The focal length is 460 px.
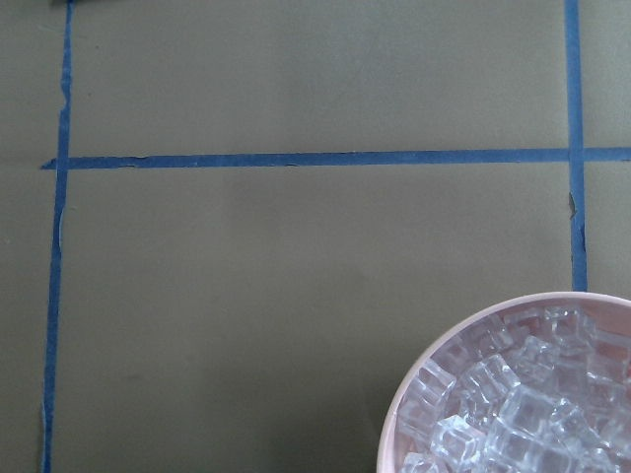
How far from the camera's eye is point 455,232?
342mm

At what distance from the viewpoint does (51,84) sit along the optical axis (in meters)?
0.39

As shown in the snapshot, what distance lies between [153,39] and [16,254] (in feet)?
0.69

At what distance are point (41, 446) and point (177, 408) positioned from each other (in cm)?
11.7

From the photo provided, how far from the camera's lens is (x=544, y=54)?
0.34 m

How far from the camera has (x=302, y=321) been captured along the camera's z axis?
1.146 ft

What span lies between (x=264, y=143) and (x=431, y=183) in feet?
0.44

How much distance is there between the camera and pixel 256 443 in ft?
1.13

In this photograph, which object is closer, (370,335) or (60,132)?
(370,335)

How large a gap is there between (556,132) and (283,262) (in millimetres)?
227

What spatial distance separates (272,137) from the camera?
36.2 centimetres

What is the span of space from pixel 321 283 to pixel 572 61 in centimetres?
25.2

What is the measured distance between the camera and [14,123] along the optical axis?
1.266 feet

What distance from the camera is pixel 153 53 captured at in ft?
1.24

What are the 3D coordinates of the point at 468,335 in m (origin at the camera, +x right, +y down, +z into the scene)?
(0.091, 0.061, 0.274)

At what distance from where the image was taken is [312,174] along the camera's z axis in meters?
0.36

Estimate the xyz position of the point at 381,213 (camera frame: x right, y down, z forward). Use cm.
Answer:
(4.9, -1.7, 34.9)

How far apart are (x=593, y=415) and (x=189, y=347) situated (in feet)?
0.91

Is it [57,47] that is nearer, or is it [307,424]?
[307,424]

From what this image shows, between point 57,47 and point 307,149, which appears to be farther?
point 57,47

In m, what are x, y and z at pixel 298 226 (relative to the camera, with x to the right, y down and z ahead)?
(-0.014, -0.007, 0.355)
